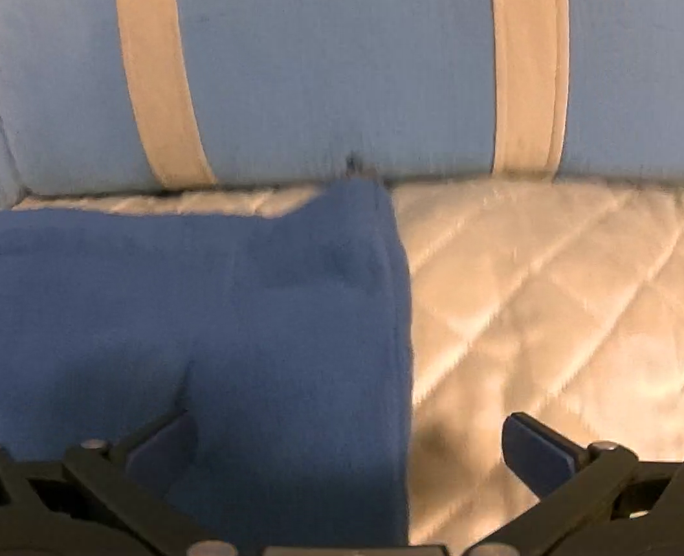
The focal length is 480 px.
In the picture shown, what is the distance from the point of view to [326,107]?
0.854 feet

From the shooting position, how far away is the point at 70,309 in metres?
0.199

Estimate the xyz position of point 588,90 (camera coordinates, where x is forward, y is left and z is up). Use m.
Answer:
(0.229, -0.137, 0.107)

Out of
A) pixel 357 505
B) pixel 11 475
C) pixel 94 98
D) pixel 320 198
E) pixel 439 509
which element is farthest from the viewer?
pixel 94 98

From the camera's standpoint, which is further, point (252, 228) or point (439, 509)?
point (252, 228)

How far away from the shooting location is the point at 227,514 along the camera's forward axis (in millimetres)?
125

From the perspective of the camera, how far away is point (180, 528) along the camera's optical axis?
0.202 ft

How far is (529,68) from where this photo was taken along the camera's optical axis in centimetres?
22.9

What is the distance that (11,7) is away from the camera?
0.242 meters

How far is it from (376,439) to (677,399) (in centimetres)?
13.4

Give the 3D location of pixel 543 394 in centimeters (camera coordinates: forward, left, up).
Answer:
(17.7, -8.1, -4.6)

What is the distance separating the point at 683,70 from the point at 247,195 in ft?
0.945

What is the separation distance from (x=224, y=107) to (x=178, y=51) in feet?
0.149

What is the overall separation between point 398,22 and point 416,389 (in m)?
0.184

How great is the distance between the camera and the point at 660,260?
0.720 feet

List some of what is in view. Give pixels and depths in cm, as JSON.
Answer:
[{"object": "garment", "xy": [129, 329], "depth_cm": 18.8}]

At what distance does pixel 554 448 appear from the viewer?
0.324 ft

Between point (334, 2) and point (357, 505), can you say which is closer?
point (357, 505)
